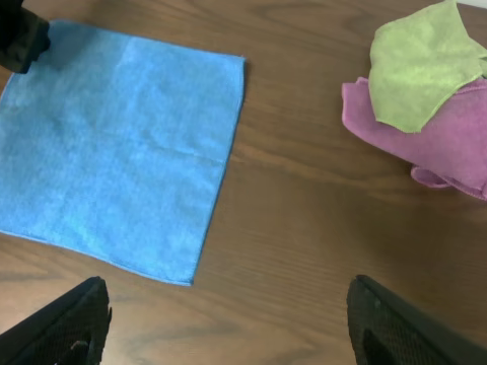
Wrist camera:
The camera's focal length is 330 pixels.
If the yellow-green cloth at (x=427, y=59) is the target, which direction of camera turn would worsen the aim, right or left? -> left
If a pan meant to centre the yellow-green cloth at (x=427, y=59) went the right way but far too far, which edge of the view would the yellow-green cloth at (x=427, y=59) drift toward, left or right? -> left
